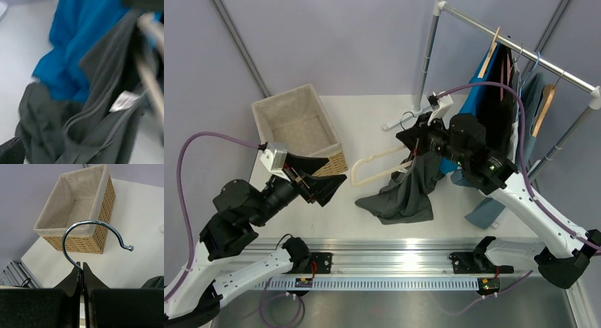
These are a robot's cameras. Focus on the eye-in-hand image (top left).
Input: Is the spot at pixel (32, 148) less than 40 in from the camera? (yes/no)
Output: yes
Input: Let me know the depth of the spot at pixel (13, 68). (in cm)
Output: 75.2 cm
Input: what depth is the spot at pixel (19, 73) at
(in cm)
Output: 74.3 cm
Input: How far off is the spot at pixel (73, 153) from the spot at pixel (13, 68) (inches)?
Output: 15.8 in
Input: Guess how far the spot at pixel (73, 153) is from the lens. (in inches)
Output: 15.8 in
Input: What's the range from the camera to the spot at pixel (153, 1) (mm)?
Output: 285 mm
